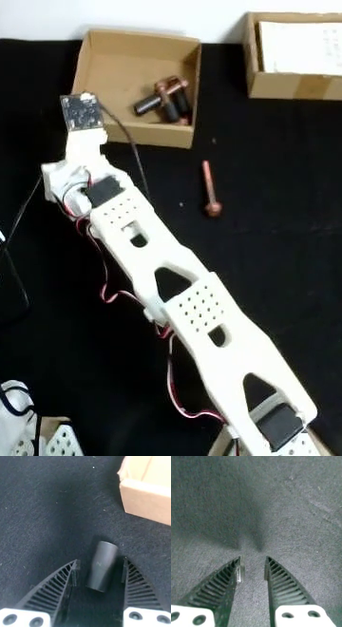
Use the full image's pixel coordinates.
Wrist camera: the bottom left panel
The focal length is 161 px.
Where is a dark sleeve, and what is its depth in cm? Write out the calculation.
Pixel: (102, 566)
Opposite edges: (95, 589), (109, 542)
Size in pixels = √((109 − 95)² + (589 − 542)²) = 49 px
Actual size ≈ 4.2 cm
Depth = focal length × actual size / size in pixels = 161 × 4.2 / 49 = 13.8 cm
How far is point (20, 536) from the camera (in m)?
0.19
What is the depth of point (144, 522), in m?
0.15
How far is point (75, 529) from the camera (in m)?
0.17
